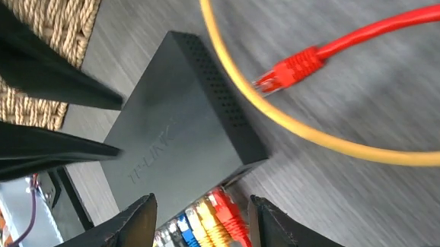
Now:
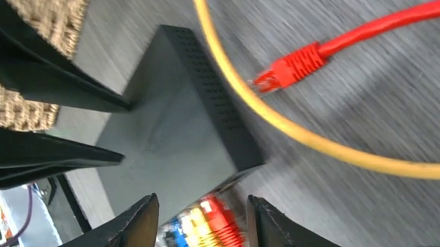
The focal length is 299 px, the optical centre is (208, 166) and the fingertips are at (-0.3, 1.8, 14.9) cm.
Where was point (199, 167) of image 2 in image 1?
[205, 163]
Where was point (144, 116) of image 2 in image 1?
[150, 116]
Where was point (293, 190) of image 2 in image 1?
[293, 182]
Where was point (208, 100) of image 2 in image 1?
[215, 100]
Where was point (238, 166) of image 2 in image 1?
[243, 160]
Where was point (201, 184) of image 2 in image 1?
[206, 179]
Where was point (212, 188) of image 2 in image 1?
[217, 182]
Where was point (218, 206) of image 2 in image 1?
[224, 199]
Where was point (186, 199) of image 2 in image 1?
[192, 194]
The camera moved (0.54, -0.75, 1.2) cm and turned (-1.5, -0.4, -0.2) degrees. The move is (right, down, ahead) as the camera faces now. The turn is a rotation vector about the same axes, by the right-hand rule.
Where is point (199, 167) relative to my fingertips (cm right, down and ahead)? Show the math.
Same point in image 1: (205, 163)
Lens distortion: small
Corrected for the turn = (205, 163) rotated by (1.5, 0.4, 0.2) degrees = (207, 155)
Disparity in y = 155 - 167 = -12 px
Pixels from centre = 155 - 166 = -11 px
Depth = (focal length * move down - pixels from centre * move ahead) / disparity = (299 * (-0.75) - (-11) * 1.2) / (-12) = (-224.25 - (-13.2)) / (-12) = -211.05 / (-12) = 17.6 cm
Right of the camera = (x - centre x) * depth / focal length = (199 - 208) * 17.6 / 299 = -0.5 cm
Down from the camera = (y - centre y) * depth / focal length = (167 - 166) * 17.6 / 299 = 0.1 cm
Offset = (right, down, depth) - fingertips = (-0.5, 0.1, 17.6) - (-0.3, 1.8, 14.9) = (-0.2, -1.7, 2.7) cm
Between the fingers? no
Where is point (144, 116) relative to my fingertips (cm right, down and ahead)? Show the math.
Same point in image 1: (150, 116)
Lens distortion: small
Corrected for the turn = (150, 116) rotated by (1.5, 0.4, 0.2) degrees = (152, 108)
Disparity in x = 152 - 144 = 8 px, too small to triangulate
Depth by eye ~ 20.3 cm
Right of the camera = (x - centre x) * depth / focal length = (144 - 208) * 20.3 / 299 = -4.3 cm
Down from the camera = (y - centre y) * depth / focal length = (116 - 166) * 20.3 / 299 = -3.4 cm
Offset = (right, down, depth) - fingertips = (-4.3, -3.4, 20.3) - (-0.3, 1.8, 14.9) = (-4.0, -5.2, 5.4) cm
Between the fingers? no
